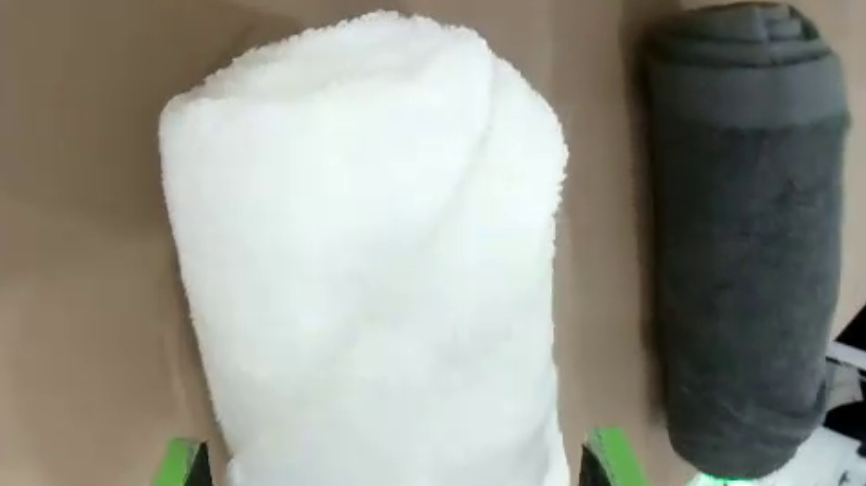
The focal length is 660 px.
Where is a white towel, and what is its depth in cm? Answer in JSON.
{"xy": [371, 346], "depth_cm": 11.7}
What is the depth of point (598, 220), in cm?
24.3
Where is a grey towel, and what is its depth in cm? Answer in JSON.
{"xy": [744, 236], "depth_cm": 21.4}
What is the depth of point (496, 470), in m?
0.13
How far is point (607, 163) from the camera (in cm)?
24.0
